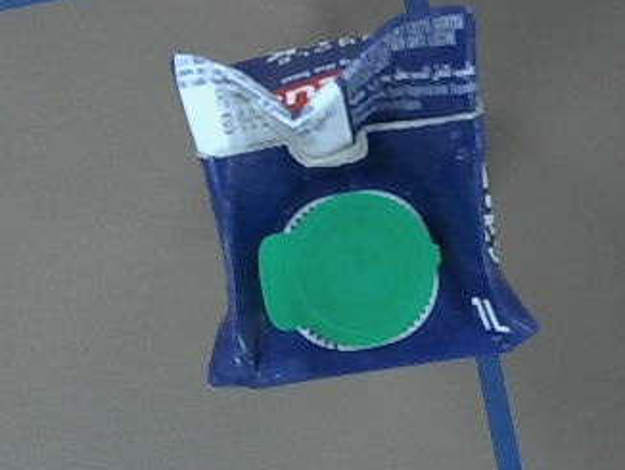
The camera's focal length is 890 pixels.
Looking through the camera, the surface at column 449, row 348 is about 0.187 meters away.
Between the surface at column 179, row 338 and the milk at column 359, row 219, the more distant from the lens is the surface at column 179, row 338.
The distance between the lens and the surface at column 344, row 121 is 0.176 meters.
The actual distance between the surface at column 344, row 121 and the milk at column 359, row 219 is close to 0.020 meters.
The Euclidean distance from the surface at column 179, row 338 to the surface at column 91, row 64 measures 0.120 meters.
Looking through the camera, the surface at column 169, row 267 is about 0.379 meters away.
